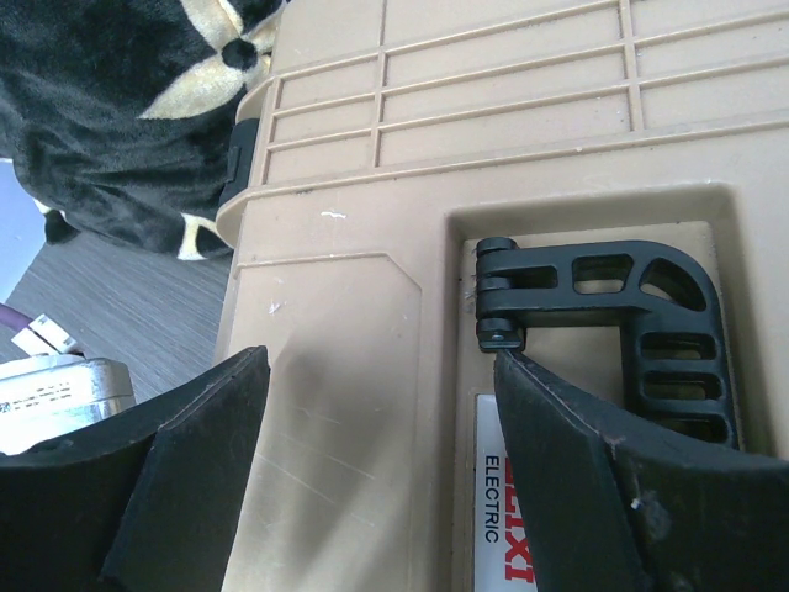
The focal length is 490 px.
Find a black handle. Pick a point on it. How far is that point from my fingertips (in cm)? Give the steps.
Where the fingertips would meet: pixel (380, 359), depth ≈ 14.9 cm
Black handle: pixel (641, 321), depth ≈ 12.4 cm
Ahead = object depth - fingertip depth = 12.4 - 14.9 = -2.5 cm
Right of the fingertips ≈ 6.7 cm
Down from the fingertips ≈ -1.3 cm
Straight-line distance = √(ahead² + right² + down²) = √((-2.5)² + 6.7² + (-1.3)²) = 7.3 cm
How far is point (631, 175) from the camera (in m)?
0.134
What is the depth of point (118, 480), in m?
0.069
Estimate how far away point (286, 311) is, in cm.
16.4
